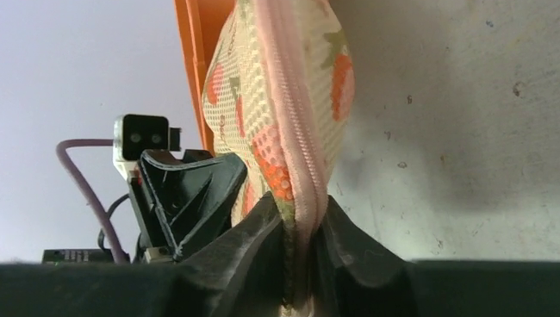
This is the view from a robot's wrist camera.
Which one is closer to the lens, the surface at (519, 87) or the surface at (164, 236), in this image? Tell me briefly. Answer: It looks like the surface at (519, 87) is nearer.
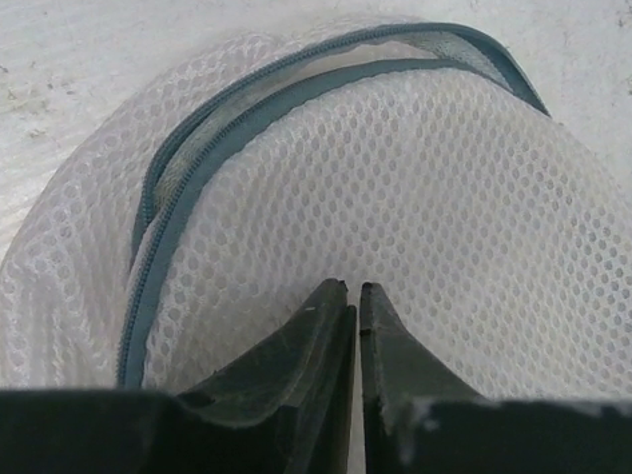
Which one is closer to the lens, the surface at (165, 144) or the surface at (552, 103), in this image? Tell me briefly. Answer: It looks like the surface at (165, 144) is nearer.
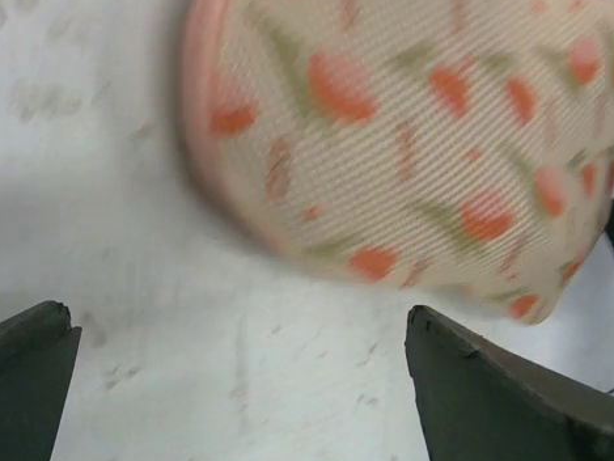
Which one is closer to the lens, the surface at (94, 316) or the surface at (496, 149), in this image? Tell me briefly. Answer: It looks like the surface at (94, 316) is nearer.
